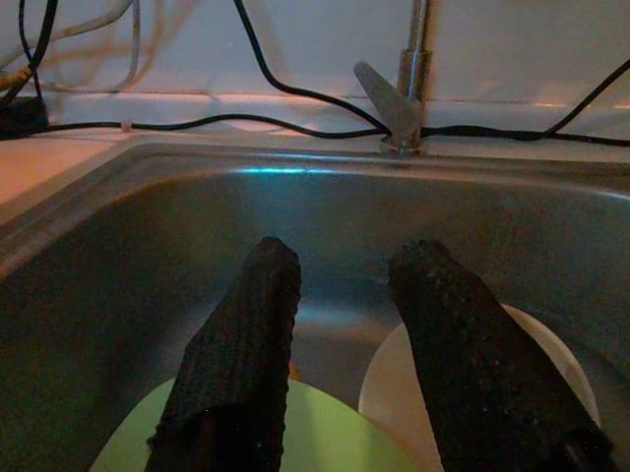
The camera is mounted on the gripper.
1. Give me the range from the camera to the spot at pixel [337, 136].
15.9 inches
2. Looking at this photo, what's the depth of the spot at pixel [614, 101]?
14.9 inches
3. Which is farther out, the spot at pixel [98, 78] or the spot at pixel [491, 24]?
the spot at pixel [98, 78]
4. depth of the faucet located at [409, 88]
13.5 inches
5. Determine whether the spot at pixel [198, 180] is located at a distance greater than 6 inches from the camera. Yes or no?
yes
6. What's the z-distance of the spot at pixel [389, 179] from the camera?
13.6 inches
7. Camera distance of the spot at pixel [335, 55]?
15.0 inches
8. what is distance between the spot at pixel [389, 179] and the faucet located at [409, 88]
3.2 inches
